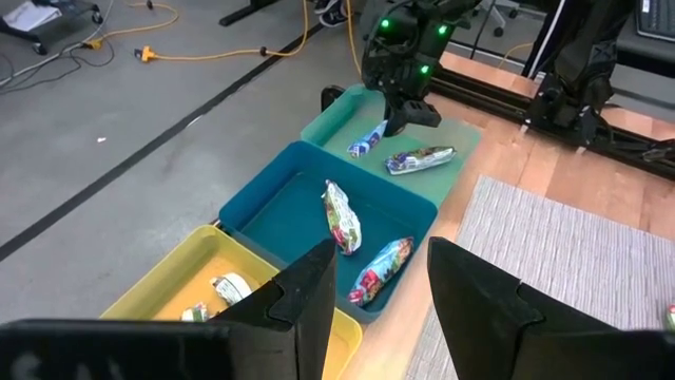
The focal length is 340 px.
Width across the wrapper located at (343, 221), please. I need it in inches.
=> 1.6
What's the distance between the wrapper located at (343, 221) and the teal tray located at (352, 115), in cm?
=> 26.9
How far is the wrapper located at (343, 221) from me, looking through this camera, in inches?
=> 19.9
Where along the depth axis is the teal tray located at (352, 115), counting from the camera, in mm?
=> 686
